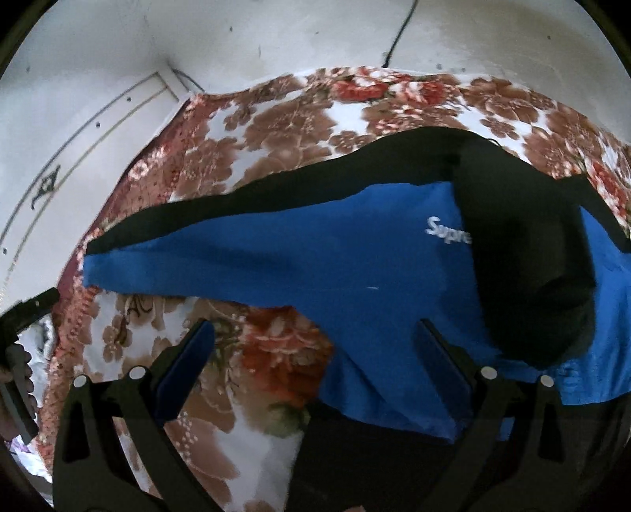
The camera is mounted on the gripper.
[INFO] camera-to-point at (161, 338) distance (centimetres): 25.2
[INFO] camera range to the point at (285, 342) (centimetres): 22.9
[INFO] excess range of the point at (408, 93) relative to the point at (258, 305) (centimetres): 19.1
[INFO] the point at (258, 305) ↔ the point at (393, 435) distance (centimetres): 17.7
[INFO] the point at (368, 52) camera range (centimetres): 44.9
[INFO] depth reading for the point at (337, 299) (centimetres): 22.4
